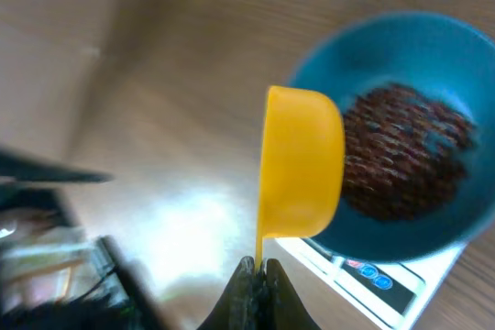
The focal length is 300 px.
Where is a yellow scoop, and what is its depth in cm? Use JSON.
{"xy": [302, 157], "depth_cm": 9.7}
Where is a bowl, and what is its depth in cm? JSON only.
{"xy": [418, 49], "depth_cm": 21.5}
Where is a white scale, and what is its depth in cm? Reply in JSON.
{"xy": [390, 289], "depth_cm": 25.6}
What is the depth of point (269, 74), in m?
0.40
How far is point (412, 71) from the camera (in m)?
0.24
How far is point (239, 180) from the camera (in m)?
0.41
